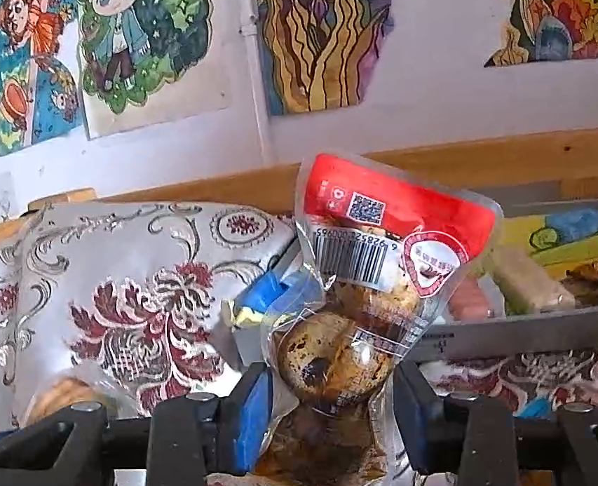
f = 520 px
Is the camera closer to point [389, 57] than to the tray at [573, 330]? No
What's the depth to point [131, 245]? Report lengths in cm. 53.3 cm.
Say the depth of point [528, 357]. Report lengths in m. 0.349 m, roughly.
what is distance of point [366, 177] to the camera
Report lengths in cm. The depth is 14.4 cm.
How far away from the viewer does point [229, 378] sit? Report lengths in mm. Somewhere near 444 mm.
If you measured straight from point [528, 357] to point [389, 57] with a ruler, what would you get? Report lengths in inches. Roughly 17.1 in.
